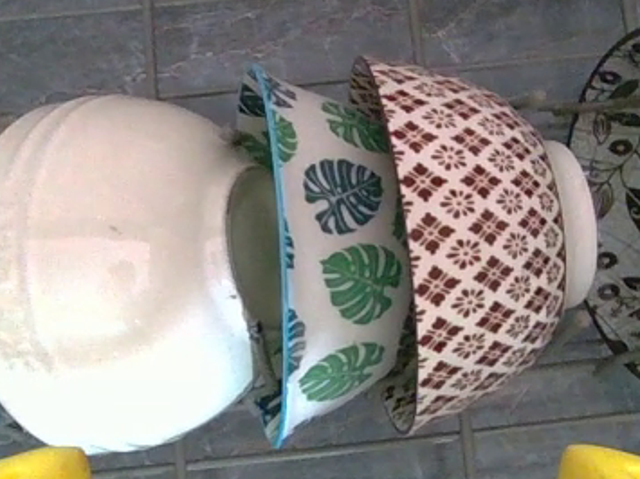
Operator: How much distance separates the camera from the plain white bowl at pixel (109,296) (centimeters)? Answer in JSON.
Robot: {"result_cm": 18.1}
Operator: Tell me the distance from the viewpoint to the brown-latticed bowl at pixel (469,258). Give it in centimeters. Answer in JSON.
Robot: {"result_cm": 17.1}
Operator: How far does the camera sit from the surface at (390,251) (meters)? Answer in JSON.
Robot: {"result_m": 0.192}
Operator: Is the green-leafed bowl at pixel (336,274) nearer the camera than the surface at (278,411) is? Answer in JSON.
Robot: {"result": true}
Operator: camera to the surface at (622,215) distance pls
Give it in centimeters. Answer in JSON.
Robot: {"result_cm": 27.6}
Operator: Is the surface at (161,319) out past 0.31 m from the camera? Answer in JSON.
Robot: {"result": false}
